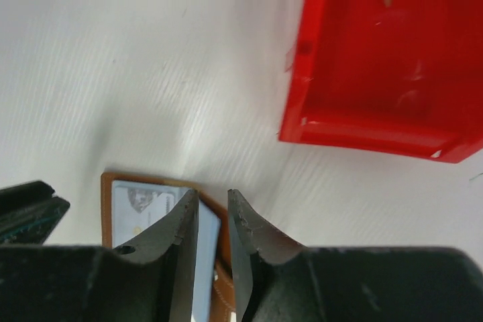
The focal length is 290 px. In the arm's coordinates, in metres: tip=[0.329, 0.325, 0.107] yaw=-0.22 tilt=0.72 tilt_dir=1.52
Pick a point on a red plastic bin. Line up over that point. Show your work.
Red plastic bin: pixel (395, 93)
Where the gripper would land: (230, 161)
Gap right in the image ≈ 0.123 m
Gap up in the image ≈ 0.056 m
Image right, in the arm's axes = (cos(yaw), sin(yaw)) = (cos(-0.22), sin(-0.22)) = (0.976, -0.218)
Image up, in the arm's axes = (-sin(yaw), cos(yaw)) = (0.218, 0.976)
Move = gap right × image right + gap up × image up = 0.123 × (0.976, -0.218) + 0.056 × (0.218, 0.976) = (0.132, 0.028) m
New position = tip + move = (0.329, 0.325) + (0.132, 0.028) = (0.461, 0.353) m
Distance to move = √(0.132² + 0.028²) = 0.135 m
Already lined up (within 0.02 m)? 0.135 ≥ 0.02, so no
